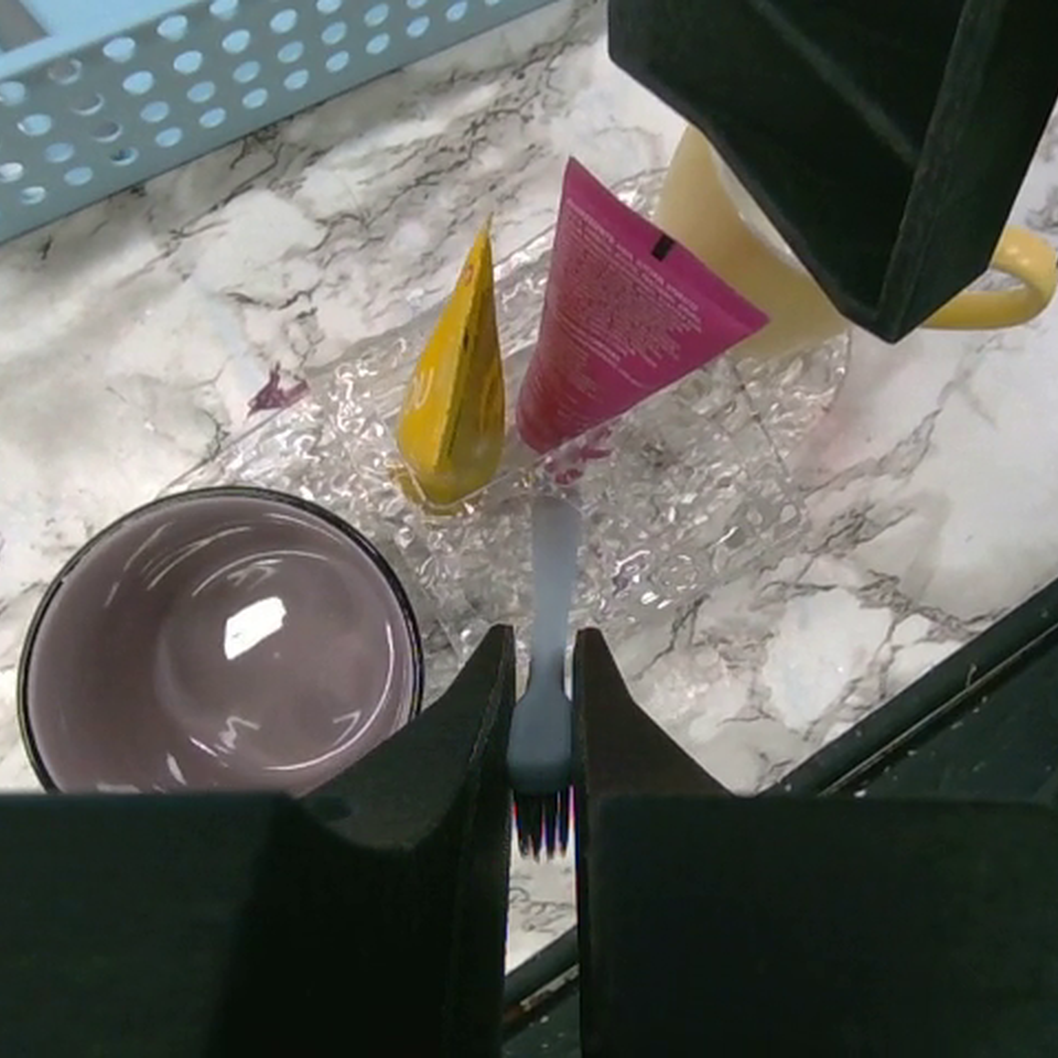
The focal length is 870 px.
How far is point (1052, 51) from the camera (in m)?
0.086
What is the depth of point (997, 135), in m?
0.090
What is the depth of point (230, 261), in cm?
29.1
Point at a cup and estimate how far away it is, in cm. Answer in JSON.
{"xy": [223, 644], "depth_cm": 27.1}
